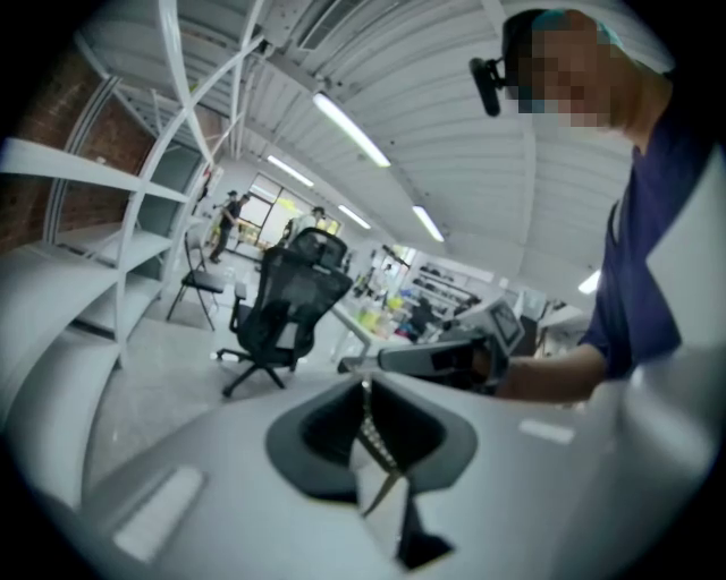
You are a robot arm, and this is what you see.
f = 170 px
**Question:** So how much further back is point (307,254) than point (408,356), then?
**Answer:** 62.2 cm

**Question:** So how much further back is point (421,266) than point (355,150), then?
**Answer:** 201.7 cm

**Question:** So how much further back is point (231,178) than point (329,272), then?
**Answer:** 239.3 cm

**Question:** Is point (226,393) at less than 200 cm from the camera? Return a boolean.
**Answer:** True

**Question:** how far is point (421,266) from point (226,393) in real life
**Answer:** 443.4 cm

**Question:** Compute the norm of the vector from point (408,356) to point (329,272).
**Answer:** 72.0 cm

